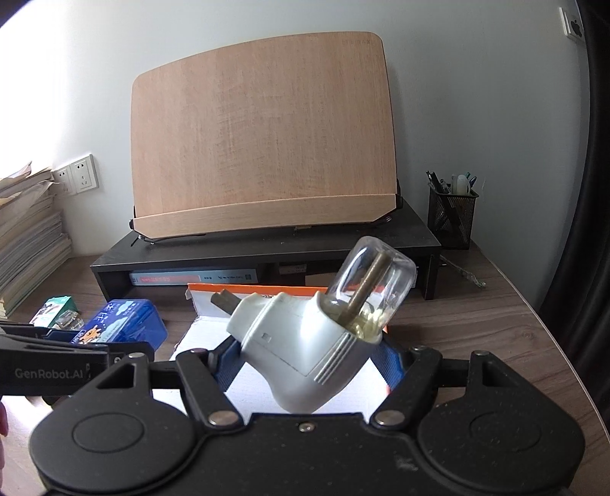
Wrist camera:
For the log: distance between the pen holder located at column 451, row 213 and the spot at column 345, row 310?
397 millimeters
Tell me the distance from the viewpoint to the pen holder located at column 451, row 213.
421 millimeters
How far into the scene is the spot at column 486, row 177, counting from the camera?
462 millimeters
Please tell me the depth of the spot at column 220, row 163 as seen from the camera.
358 millimeters
Find the distance between the spot at column 485, row 134 and the camera.
420 millimeters
Please identify which of the spot at column 146, row 184 and the spot at column 345, row 310 is nearest the camera.
the spot at column 345, row 310
camera to the spot at column 520, row 115 distance pls
387 millimeters
